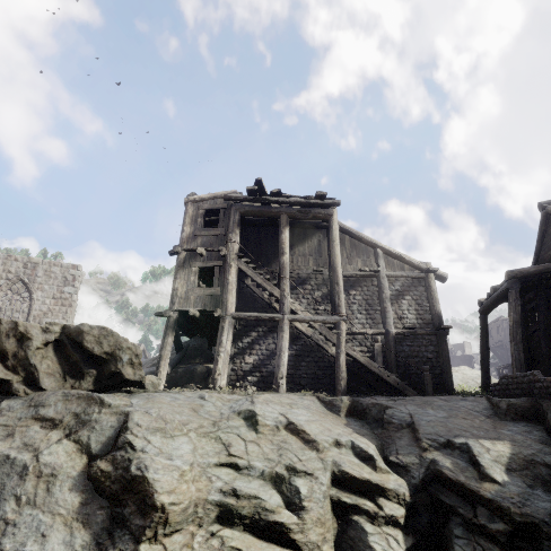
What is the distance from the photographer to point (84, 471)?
25.5 ft

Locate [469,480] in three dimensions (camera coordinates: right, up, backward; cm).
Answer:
(465, -492, -829)

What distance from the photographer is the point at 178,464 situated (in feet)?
24.7

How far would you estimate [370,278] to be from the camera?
58.2 feet

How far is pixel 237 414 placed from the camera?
9833mm

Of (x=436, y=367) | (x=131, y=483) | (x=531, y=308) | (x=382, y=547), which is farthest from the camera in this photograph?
(x=531, y=308)

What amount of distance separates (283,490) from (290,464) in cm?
56

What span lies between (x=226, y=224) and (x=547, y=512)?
14287mm

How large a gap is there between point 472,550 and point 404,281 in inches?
465

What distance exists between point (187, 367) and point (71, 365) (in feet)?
18.4

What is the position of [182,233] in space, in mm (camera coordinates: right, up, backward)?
(-4089, 1841, -16307)

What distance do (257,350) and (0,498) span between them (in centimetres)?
1022

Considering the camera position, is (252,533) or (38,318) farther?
(38,318)

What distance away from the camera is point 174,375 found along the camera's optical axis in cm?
1502

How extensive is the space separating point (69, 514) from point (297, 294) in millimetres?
12089

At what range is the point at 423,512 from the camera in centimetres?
876

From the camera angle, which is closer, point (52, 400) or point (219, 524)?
point (219, 524)

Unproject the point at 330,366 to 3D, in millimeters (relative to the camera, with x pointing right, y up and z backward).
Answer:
(2513, -4145, -16132)

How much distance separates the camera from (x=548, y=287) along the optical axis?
16.0 m

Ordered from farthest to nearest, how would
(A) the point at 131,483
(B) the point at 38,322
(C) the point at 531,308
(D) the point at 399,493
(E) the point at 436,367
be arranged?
1. (B) the point at 38,322
2. (C) the point at 531,308
3. (E) the point at 436,367
4. (D) the point at 399,493
5. (A) the point at 131,483

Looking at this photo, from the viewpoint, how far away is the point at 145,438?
786 cm

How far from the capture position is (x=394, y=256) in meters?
18.1

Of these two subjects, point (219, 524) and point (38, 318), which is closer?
point (219, 524)
